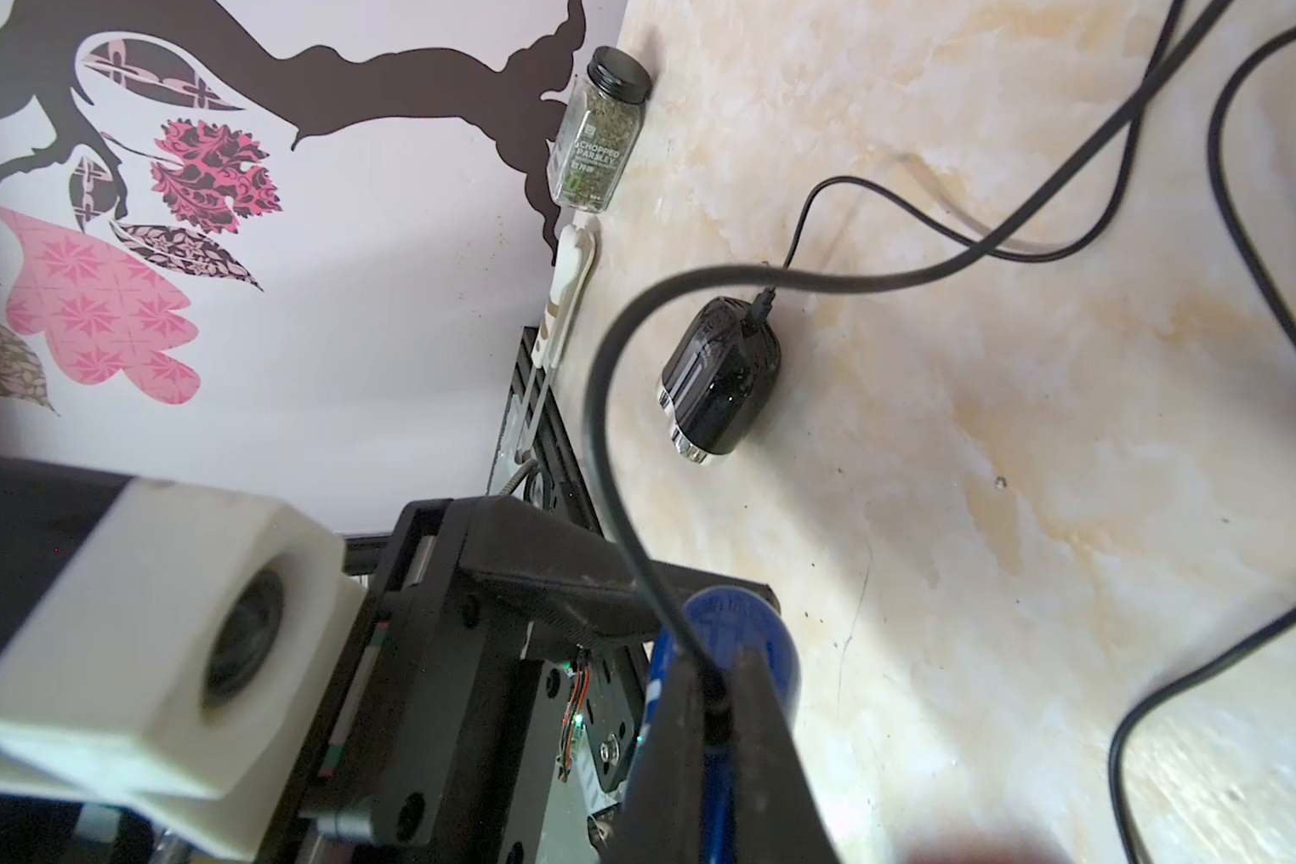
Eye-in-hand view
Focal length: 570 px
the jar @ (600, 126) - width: 2.0 inches
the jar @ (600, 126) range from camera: 15.8 inches
